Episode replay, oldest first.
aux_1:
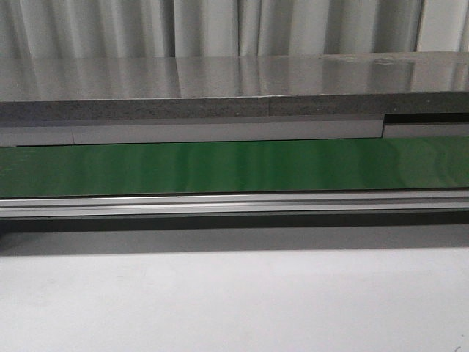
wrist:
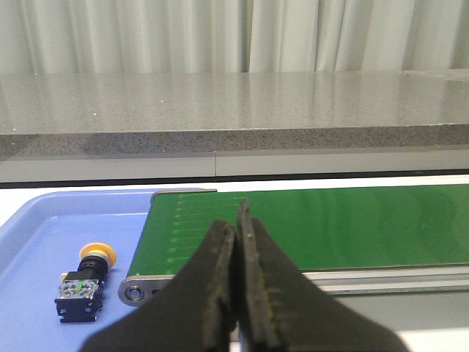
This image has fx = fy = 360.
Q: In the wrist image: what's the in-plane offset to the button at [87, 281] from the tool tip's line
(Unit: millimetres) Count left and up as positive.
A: [+135, -152]
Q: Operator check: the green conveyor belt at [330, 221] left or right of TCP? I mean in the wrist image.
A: right
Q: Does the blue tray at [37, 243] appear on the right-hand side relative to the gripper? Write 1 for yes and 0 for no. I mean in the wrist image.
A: 0
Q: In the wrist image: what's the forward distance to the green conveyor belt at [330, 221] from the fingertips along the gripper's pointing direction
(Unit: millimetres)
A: 225
